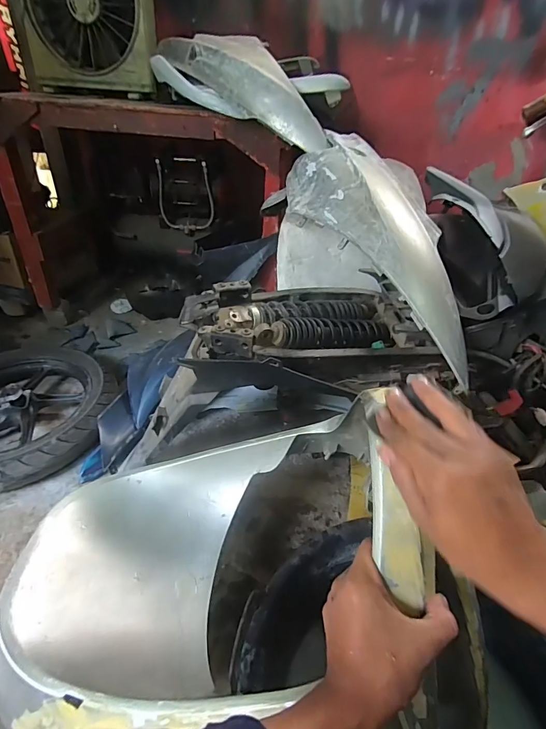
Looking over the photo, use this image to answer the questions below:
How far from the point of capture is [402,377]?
2.082 feet

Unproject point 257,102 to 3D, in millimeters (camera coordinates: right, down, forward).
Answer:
(-35, -605, 889)

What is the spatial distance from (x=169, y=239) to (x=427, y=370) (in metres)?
1.191

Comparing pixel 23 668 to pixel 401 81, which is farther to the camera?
pixel 401 81

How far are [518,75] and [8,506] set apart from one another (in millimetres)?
1869

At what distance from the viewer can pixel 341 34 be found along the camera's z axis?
4.163 ft

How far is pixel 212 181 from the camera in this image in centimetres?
132.4

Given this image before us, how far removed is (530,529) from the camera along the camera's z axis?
0.819ft

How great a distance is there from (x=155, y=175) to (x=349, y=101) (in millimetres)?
722

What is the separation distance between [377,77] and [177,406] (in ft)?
4.356

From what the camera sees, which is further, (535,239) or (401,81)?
(401,81)

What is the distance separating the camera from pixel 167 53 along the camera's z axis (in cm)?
101.4

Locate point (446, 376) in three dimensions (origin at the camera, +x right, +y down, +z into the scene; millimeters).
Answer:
(288, 20, 637)

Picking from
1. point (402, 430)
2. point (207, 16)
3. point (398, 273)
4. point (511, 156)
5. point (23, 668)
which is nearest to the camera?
point (402, 430)

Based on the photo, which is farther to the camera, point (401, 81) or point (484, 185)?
point (484, 185)

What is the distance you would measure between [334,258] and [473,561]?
813 mm

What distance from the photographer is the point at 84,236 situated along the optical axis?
1.511 metres

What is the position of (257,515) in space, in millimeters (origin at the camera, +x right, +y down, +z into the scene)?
(-33, 326, 828)

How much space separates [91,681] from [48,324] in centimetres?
122.5

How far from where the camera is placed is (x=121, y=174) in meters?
1.398

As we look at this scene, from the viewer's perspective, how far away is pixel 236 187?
52.70 inches

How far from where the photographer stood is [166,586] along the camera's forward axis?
1.879 feet

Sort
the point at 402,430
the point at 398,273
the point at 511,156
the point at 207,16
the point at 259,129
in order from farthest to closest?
the point at 511,156 > the point at 207,16 > the point at 259,129 > the point at 398,273 > the point at 402,430
